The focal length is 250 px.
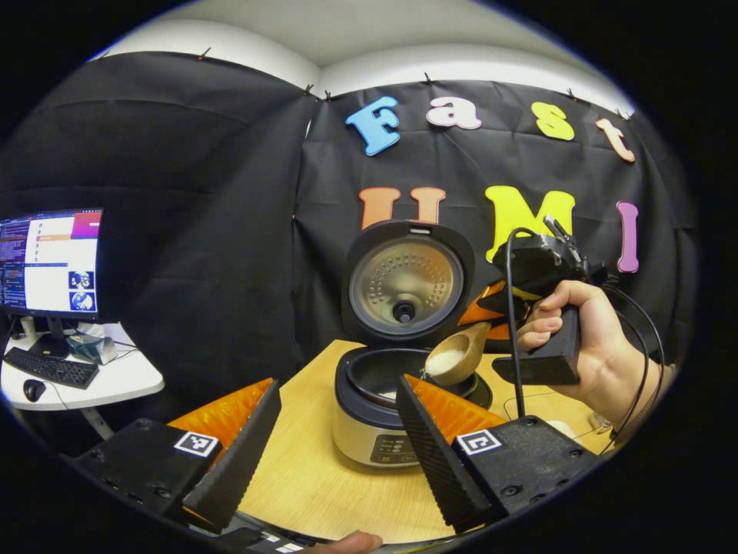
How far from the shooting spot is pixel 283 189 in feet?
2.932

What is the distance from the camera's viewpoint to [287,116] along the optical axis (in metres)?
0.840

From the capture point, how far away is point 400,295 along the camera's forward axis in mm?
407

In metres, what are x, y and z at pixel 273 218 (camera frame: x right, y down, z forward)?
(-0.369, -0.260, 0.874)

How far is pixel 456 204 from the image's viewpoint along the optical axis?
0.780 meters

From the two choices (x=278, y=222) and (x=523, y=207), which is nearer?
(x=523, y=207)

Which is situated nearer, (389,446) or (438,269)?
(389,446)

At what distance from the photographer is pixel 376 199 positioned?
87.7 cm

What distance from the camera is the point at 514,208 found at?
0.687 m

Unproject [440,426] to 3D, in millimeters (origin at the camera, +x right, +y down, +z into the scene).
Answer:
(34, 74, 86)

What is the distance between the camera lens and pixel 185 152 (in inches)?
20.83

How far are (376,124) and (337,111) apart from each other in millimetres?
239

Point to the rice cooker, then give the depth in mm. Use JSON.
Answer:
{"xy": [375, 415], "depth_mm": 226}

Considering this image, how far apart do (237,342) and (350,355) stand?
61.2 cm

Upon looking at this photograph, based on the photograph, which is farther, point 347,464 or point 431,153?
point 431,153

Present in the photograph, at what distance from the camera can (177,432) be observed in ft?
0.172

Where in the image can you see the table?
(314, 469)

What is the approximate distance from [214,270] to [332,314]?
484 mm

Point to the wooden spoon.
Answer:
(457, 357)

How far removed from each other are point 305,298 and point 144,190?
76.4cm
